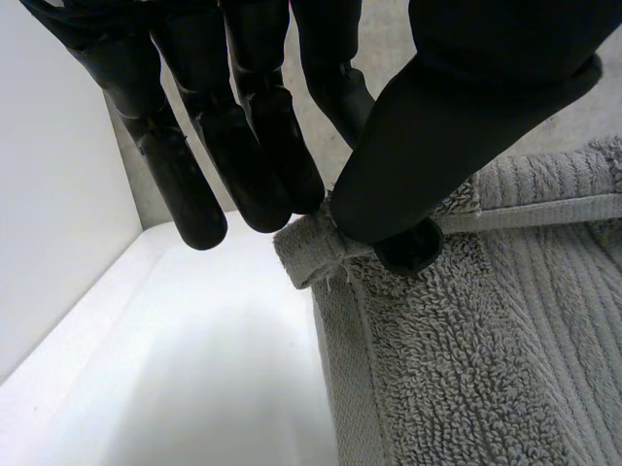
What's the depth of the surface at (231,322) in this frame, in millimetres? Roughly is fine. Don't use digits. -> Three hundred fourteen millimetres.
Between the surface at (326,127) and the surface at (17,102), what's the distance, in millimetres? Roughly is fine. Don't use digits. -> Four hundred thirty-three millimetres.
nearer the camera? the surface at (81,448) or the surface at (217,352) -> The surface at (81,448).
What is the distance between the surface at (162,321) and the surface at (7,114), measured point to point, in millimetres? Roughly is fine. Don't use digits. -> Two hundred sixty millimetres.
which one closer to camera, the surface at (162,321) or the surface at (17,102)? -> The surface at (162,321).
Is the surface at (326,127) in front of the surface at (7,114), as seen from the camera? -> No.
